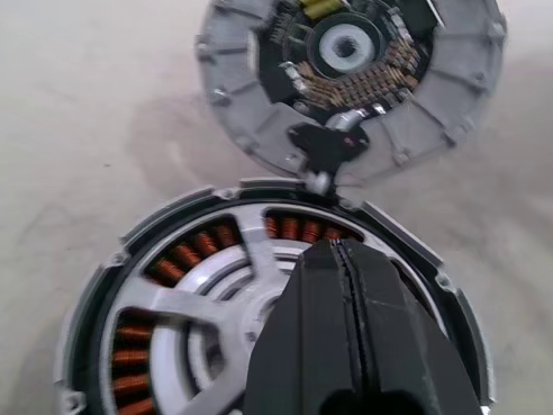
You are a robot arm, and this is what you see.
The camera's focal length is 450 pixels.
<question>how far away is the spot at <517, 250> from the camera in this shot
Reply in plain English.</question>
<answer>It's roughly 6.4 inches from the lens.</answer>
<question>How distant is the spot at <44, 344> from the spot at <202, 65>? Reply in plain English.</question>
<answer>I'd say 3.8 inches.</answer>
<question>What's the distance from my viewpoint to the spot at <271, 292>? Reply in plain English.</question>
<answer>Roughly 4.3 inches.</answer>
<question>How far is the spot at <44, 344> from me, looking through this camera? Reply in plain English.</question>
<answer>4.8 inches from the camera.</answer>
